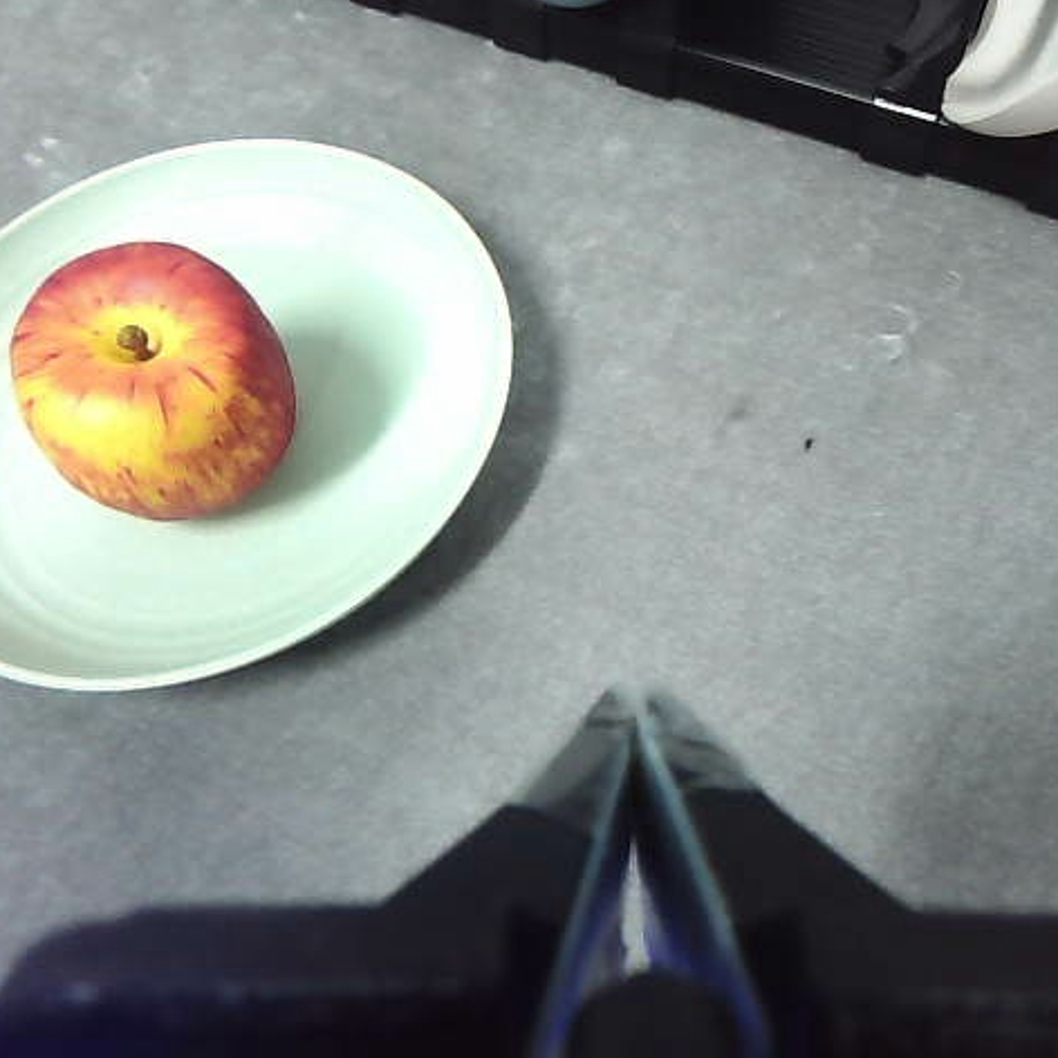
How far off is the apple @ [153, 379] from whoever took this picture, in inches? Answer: Looks like 10.1 inches.
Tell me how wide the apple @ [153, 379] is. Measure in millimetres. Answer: Something like 64 millimetres.
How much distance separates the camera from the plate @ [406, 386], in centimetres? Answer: Around 32.7 centimetres.
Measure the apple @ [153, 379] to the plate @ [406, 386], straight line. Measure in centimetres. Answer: approx 8.6 centimetres
